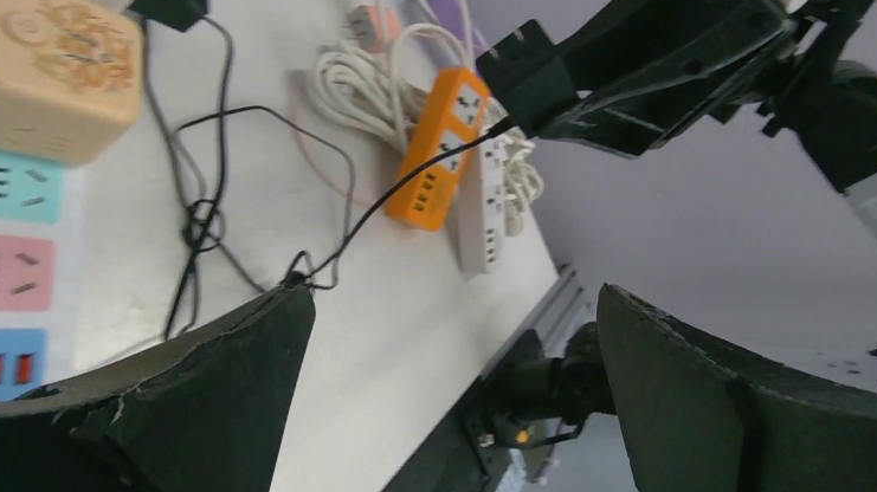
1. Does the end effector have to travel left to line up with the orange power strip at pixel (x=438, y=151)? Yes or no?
Yes
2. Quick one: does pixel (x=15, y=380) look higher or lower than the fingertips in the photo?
Lower
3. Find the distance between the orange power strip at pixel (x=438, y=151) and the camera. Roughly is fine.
Around 482mm
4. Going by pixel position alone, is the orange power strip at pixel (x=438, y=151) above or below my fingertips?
Above
